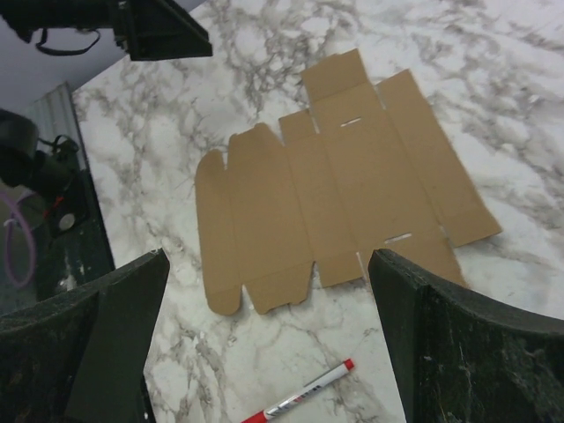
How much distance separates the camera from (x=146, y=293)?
0.125 m

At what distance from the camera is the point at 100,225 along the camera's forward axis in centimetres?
53.1

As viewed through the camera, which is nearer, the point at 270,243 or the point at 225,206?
the point at 270,243

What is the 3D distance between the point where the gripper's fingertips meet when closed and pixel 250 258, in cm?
27.8

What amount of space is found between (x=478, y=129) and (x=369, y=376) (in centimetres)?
30.2

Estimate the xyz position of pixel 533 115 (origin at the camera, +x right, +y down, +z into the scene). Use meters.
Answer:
(0.284, -0.111, 0.389)

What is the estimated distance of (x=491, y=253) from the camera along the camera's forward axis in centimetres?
34.2

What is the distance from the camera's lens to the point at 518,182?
0.363m

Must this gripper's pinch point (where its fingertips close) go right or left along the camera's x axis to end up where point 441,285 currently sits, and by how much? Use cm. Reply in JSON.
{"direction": "right", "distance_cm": 5.2}

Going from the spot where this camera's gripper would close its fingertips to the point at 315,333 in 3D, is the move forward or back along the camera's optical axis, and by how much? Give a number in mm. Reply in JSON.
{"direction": "forward", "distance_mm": 213}

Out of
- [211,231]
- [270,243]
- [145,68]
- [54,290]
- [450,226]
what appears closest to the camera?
[450,226]

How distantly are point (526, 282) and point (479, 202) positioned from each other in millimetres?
90

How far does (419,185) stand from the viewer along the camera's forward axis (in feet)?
1.298

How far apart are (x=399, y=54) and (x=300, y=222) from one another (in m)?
0.285

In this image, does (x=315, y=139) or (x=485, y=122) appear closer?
(x=485, y=122)

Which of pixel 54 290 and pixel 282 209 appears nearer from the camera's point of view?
pixel 282 209

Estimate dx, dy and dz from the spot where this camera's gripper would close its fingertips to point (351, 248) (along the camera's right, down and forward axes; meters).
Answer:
(0.082, 0.022, 0.240)

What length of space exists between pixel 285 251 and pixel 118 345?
1.027 ft

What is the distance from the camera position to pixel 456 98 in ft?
1.412

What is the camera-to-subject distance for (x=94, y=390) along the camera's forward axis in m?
0.091

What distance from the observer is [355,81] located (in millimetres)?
487

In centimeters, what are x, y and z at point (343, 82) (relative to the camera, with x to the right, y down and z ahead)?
(8.5, -18.7, 49.4)

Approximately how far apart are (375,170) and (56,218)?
0.501 meters

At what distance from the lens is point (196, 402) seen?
1.211 ft

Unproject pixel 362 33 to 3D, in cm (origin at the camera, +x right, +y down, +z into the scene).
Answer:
(12.1, -27.5, 52.8)

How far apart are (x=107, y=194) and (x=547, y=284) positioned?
1.920ft

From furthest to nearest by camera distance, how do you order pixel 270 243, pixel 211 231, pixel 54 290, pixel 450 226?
pixel 54 290, pixel 211 231, pixel 270 243, pixel 450 226
